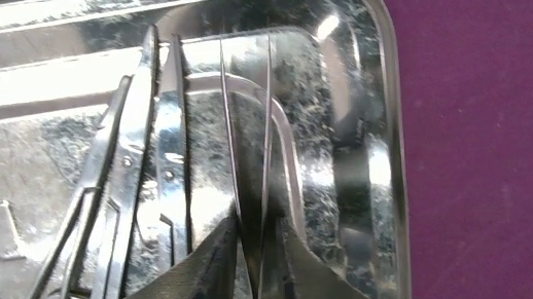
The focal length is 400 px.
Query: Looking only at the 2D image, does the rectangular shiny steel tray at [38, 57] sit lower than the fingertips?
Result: No.
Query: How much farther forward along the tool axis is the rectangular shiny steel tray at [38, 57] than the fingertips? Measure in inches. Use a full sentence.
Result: The approach-axis offset between the TCP and the rectangular shiny steel tray at [38, 57] is 1.5 inches.
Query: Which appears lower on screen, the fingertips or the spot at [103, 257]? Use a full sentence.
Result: In the picture, the spot at [103, 257] appears lower than the fingertips.
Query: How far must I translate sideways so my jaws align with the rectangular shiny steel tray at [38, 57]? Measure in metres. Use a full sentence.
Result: Measured sideways from the fingers, the position of the rectangular shiny steel tray at [38, 57] is 0.076 metres to the left.
